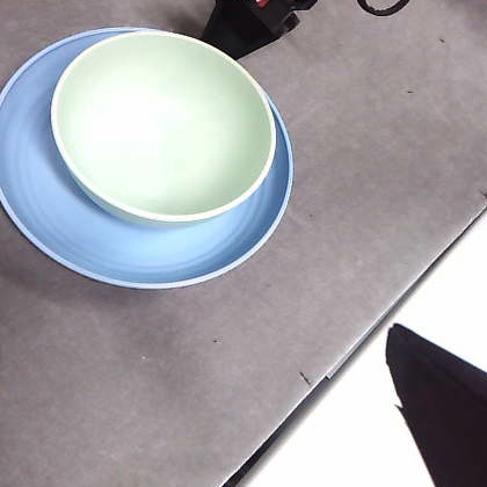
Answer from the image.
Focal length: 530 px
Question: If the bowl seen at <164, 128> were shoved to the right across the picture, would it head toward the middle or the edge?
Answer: The middle

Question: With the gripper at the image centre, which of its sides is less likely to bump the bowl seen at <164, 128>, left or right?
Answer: Right

